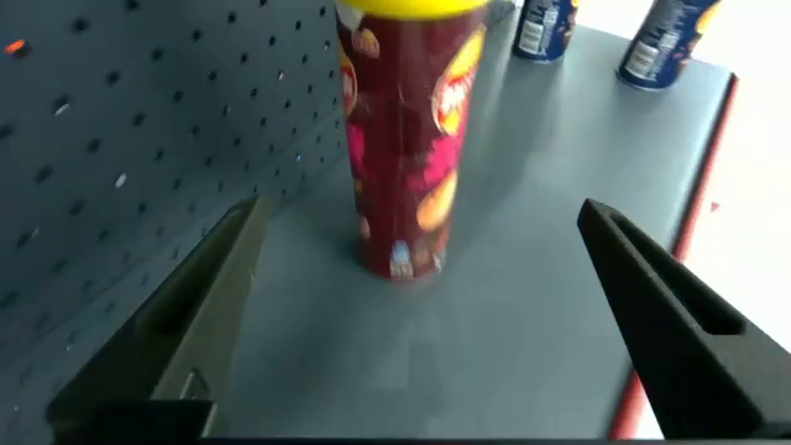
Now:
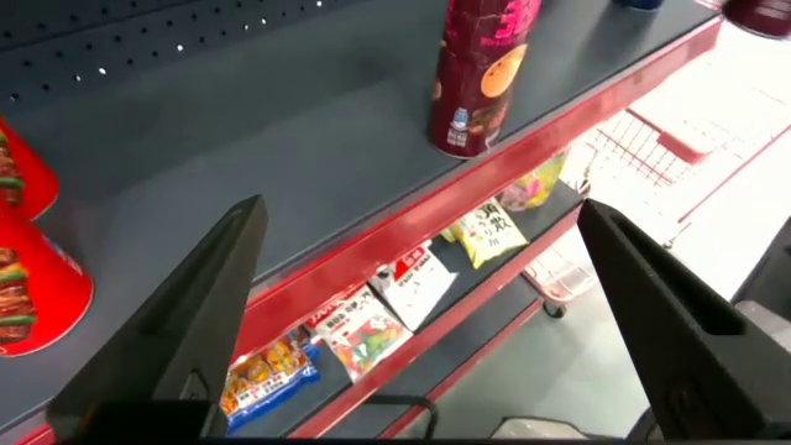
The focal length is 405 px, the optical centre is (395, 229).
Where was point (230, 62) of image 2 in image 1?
hidden
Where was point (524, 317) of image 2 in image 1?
hidden
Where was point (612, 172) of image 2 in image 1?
hidden
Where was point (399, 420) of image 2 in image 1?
out of view
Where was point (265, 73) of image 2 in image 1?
[238, 363]
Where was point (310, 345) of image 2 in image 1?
out of view
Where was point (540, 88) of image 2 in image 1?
hidden
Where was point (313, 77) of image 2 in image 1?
[312, 349]
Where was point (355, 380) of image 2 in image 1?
out of view
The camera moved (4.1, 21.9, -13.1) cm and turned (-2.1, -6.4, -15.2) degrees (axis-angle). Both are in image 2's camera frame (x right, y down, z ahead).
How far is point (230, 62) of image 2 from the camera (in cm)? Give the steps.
In image 1: hidden, so can't triangulate
Depth ~ 43.2 cm
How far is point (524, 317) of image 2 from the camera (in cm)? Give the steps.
In image 1: hidden, so can't triangulate
Depth ~ 119.5 cm
